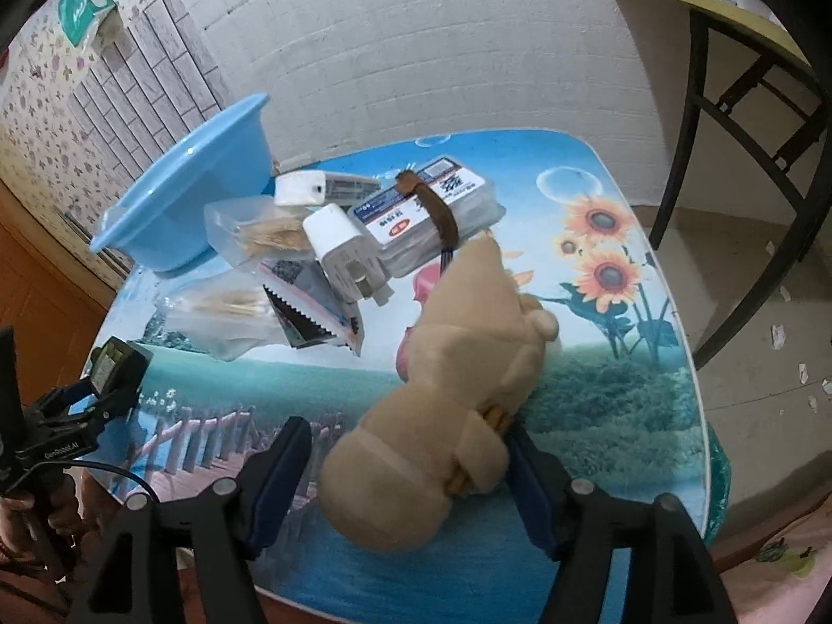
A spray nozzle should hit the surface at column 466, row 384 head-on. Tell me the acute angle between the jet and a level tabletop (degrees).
53°.
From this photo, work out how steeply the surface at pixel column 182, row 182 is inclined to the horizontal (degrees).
52°.
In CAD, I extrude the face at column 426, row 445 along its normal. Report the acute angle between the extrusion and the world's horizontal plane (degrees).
72°.
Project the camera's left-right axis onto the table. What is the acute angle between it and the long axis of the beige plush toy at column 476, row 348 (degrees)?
61°.
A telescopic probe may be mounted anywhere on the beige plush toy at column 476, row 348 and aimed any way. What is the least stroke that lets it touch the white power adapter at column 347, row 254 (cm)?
5.1 cm.
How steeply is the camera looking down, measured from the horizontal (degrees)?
52°.
